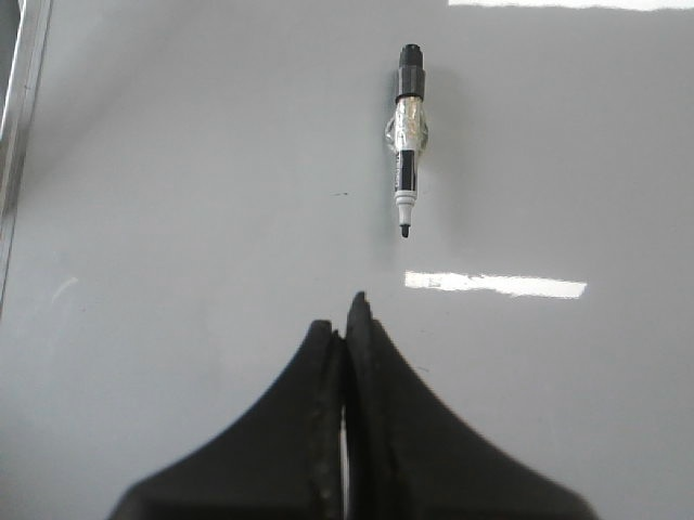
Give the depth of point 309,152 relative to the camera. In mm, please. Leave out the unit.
388
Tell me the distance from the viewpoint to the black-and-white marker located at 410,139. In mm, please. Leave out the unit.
358
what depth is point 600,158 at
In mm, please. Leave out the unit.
377
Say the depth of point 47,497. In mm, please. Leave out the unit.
351
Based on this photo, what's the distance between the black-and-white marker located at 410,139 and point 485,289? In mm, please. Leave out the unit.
115
